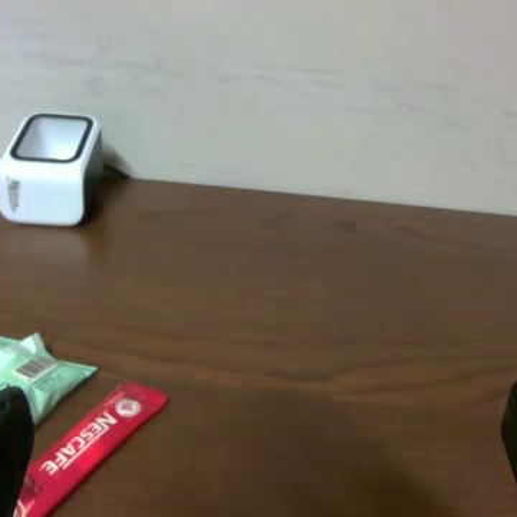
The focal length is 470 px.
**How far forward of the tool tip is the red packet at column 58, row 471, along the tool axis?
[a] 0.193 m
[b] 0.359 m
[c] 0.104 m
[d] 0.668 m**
c

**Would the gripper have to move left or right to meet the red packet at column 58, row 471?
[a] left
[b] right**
a

